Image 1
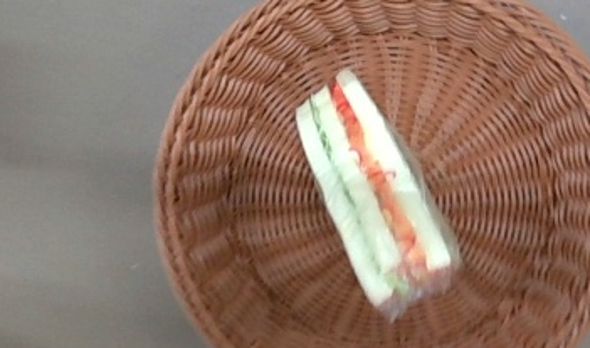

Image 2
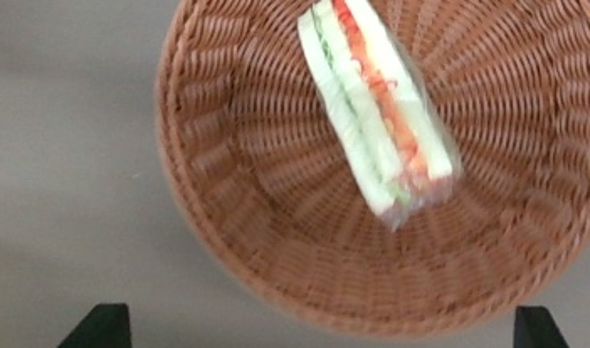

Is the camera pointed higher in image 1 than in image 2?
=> Yes
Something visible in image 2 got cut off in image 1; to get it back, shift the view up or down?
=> Down
